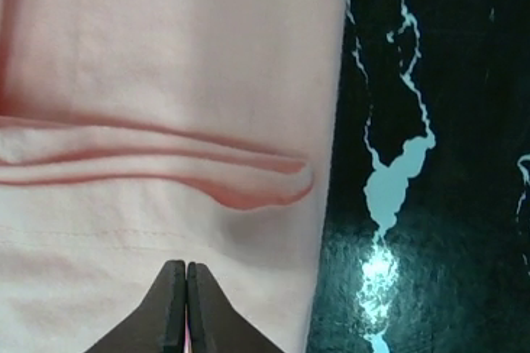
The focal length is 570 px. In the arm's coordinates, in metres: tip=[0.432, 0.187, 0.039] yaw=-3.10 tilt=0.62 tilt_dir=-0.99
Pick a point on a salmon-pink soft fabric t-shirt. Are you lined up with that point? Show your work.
Salmon-pink soft fabric t-shirt: pixel (32, 75)
Going straight down, the gripper lands at: (203, 251)
Offset right in the image ≈ -0.053 m
Offset up in the image ≈ 0.047 m
Image right, in the arm's axes = (cos(yaw), sin(yaw)) = (cos(-3.10), sin(-3.10)) = (-0.999, -0.042)
Image up, in the arm's axes = (-sin(yaw), cos(yaw)) = (0.042, -0.999)
Move = offset right × image right + offset up × image up = -0.053 × (-0.999, -0.042) + 0.047 × (0.042, -0.999) = (0.055, -0.045) m
Goal = tip + move = (0.432, 0.187) + (0.055, -0.045) = (0.487, 0.142) m
Distance to move = √(0.055² + (-0.045)²) = 0.071 m
Lined up (within 0.02 m)? 0.071 ≥ 0.02, so no
